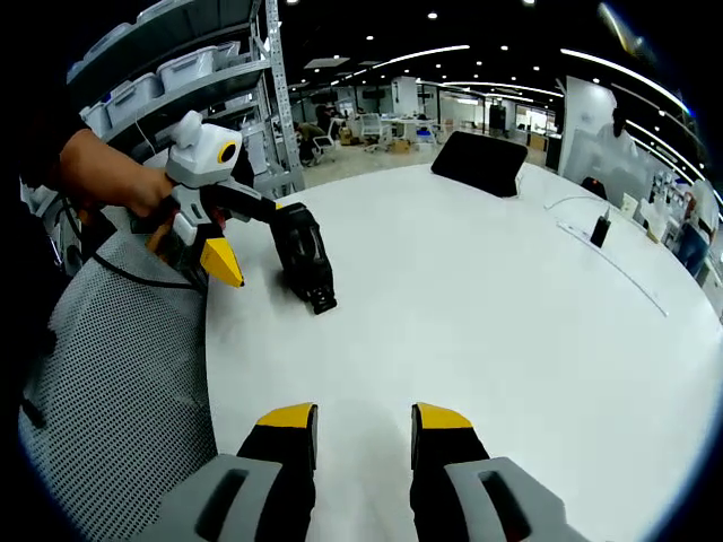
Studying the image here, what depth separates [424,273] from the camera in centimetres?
26.2

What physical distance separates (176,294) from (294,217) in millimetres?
183

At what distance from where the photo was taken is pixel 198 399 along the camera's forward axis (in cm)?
17.5

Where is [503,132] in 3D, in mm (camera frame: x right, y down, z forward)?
(3311, -3642, 4089)

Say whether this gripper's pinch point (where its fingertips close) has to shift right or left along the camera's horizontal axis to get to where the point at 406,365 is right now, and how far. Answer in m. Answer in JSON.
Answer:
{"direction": "right", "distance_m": 0.030}

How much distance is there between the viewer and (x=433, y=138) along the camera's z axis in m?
3.798

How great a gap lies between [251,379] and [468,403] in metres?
0.179

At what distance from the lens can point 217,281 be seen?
297 mm

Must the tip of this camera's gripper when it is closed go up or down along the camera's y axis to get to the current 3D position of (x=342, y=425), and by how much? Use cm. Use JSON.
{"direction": "down", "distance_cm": 3.8}

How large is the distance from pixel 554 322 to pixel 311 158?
164.94 inches

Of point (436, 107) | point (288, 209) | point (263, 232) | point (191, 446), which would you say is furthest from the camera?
point (436, 107)

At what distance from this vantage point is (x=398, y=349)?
19.4 cm

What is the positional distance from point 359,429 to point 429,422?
3.33 inches

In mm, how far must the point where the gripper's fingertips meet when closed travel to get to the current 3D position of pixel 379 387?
48

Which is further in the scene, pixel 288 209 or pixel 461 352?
pixel 288 209

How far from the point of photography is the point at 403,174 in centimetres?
54.5

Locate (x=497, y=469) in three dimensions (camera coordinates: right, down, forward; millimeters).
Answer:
(40, 54, 47)

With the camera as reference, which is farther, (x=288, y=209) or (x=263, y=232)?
(x=263, y=232)

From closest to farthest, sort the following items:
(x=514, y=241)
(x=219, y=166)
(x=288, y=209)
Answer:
(x=219, y=166) < (x=288, y=209) < (x=514, y=241)

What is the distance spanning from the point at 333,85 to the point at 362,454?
19.837ft

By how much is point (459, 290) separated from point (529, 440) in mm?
164

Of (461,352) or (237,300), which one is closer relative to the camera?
(461,352)

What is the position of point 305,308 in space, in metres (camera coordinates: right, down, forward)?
(-0.060, 0.024, 0.240)

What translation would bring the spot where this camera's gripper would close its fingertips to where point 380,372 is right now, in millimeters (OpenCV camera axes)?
(9, 6, 55)

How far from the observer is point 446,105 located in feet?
13.179

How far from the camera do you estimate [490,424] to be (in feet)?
0.441

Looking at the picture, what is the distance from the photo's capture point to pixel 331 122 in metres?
3.768
